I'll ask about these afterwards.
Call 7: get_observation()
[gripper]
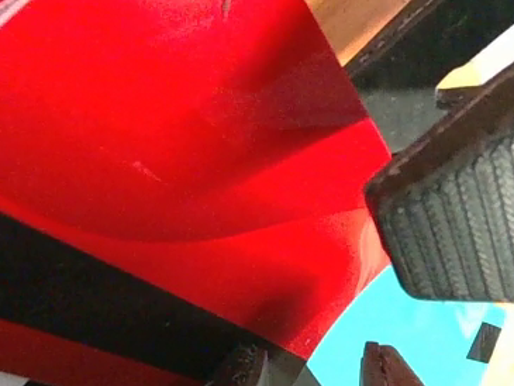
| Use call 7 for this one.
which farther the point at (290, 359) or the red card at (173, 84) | The point at (290, 359). |
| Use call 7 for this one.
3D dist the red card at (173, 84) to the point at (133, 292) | 0.029 m. |
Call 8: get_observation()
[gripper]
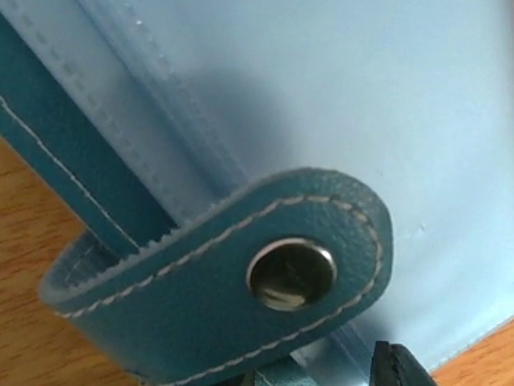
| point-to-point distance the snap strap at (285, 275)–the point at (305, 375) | 0.039 m. |
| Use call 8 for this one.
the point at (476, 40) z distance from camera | 0.070 m. |
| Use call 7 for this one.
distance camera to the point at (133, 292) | 0.079 m. |
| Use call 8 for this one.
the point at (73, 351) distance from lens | 0.090 m. |
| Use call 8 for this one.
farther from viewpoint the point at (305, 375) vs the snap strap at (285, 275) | The point at (305, 375). |
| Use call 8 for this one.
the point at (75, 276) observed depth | 0.070 m. |
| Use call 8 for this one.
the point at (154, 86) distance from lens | 0.064 m. |
